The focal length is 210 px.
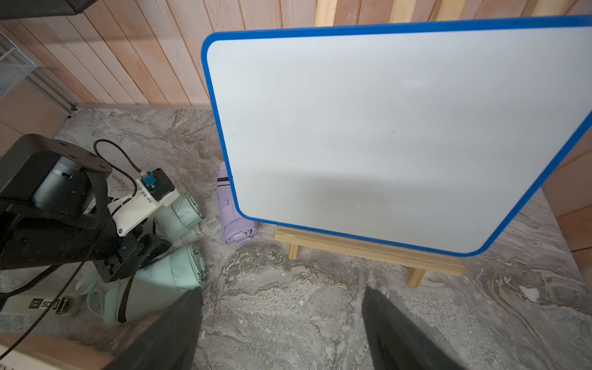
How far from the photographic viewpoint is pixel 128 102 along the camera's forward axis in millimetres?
656

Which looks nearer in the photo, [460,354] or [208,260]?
[460,354]

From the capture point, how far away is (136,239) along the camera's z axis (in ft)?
0.967

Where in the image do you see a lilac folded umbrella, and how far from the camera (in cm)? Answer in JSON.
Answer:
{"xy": [235, 220], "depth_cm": 34.8}

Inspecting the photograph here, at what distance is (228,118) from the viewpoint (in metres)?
0.224

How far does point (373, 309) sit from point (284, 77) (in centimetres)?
17.7

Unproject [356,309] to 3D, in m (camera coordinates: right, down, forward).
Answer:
(0.107, 0.174, 0.303)

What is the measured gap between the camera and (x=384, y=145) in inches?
7.78

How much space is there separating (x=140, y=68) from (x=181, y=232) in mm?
456

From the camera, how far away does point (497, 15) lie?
1.068 ft

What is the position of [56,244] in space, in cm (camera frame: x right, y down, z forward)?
(-23.7, 6.1, 21.5)

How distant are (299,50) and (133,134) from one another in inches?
22.13

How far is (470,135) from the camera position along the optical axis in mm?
173

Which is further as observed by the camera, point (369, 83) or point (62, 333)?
point (62, 333)

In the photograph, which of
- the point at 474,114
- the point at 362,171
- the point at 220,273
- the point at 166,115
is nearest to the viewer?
the point at 474,114

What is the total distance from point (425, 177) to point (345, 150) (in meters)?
0.082

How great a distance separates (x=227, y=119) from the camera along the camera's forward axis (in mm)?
224

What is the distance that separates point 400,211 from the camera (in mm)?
233
